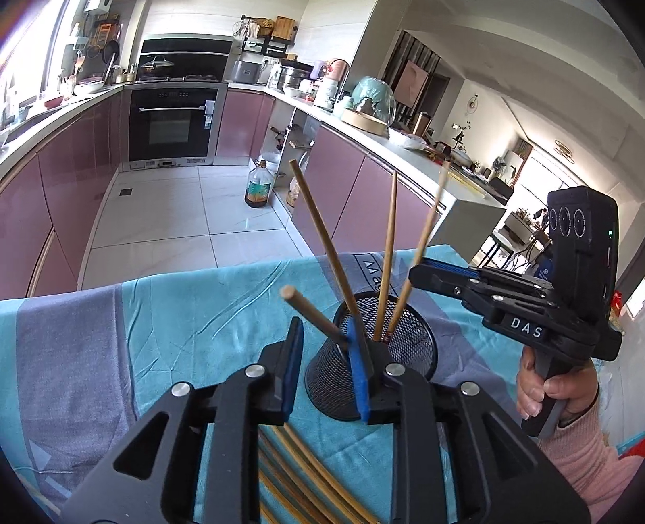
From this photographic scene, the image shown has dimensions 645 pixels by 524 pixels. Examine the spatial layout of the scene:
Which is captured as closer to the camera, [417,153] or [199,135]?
[417,153]

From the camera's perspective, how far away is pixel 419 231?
2.491ft

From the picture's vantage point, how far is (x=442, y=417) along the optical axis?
65 mm

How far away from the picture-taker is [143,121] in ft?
4.452

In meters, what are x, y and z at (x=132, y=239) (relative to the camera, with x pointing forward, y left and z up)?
(1.120, 1.121, 0.120)

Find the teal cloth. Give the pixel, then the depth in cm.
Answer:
(193,322), 22.6 cm

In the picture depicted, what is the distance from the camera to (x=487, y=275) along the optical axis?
0.581 ft

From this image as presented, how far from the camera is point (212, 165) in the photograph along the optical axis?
201.4 cm

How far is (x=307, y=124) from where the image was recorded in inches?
53.90

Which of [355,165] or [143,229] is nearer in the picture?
[355,165]

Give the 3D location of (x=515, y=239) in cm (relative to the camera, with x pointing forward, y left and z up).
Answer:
(361.8, -355.5, 38.6)

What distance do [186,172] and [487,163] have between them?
5994 millimetres

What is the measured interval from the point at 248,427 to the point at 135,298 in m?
0.237

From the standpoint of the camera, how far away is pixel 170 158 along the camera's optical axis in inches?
68.54

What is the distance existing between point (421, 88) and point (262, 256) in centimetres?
349.5

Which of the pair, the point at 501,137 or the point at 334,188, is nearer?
the point at 334,188

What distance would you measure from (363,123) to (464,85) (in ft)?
13.196

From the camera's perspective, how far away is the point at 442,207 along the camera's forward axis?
2.225 feet

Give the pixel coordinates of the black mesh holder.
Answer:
[407,343]
